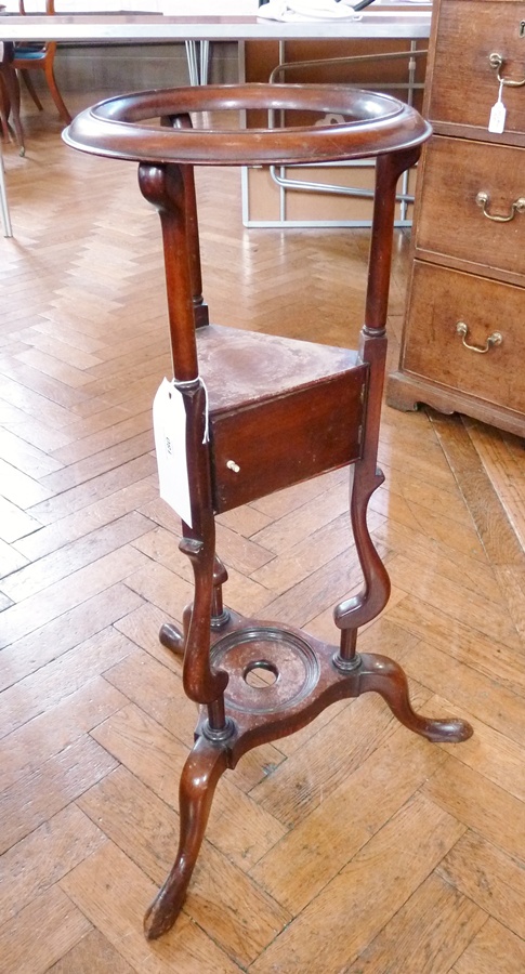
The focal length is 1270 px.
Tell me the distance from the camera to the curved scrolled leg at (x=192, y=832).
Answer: 111.1 cm
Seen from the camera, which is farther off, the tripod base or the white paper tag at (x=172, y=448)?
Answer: the tripod base
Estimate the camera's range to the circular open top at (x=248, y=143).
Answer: 85.8 cm
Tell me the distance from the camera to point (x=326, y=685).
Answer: 120.6 cm
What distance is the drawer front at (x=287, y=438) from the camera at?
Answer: 103.7 cm
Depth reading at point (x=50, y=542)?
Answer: 161.7 cm
